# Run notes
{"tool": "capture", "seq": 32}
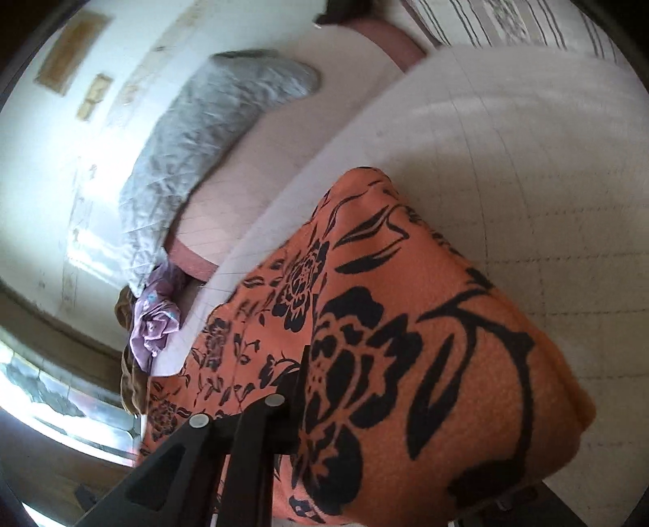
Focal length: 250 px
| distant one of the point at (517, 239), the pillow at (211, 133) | The pillow at (211, 133) |
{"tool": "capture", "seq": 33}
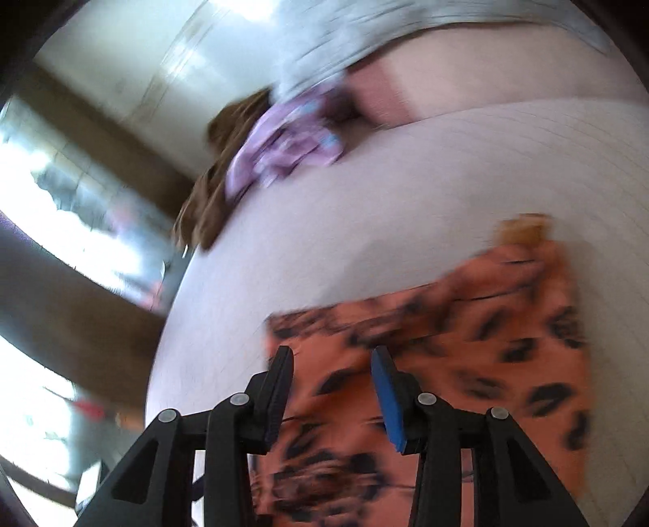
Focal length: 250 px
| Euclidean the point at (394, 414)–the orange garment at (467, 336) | 8.4cm |
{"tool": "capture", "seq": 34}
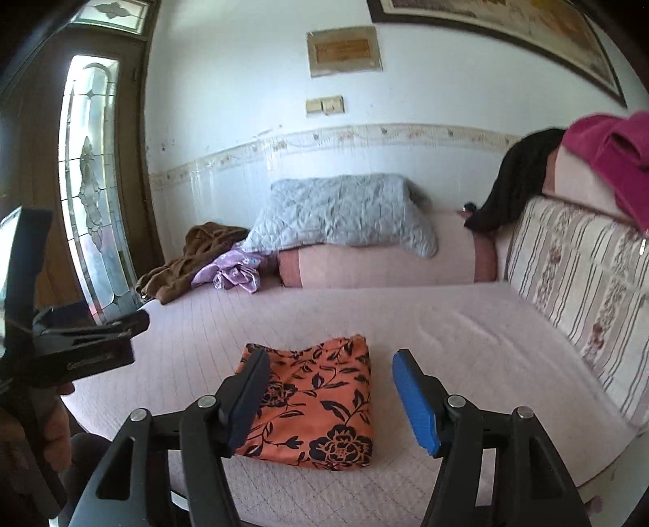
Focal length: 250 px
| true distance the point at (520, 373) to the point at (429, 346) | 21.7cm |
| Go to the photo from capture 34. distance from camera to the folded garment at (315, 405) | 32.2cm |
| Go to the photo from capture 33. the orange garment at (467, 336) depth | 13.1cm |
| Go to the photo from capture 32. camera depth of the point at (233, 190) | 45.2cm |
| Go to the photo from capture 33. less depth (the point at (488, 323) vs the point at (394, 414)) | The point at (394, 414) |
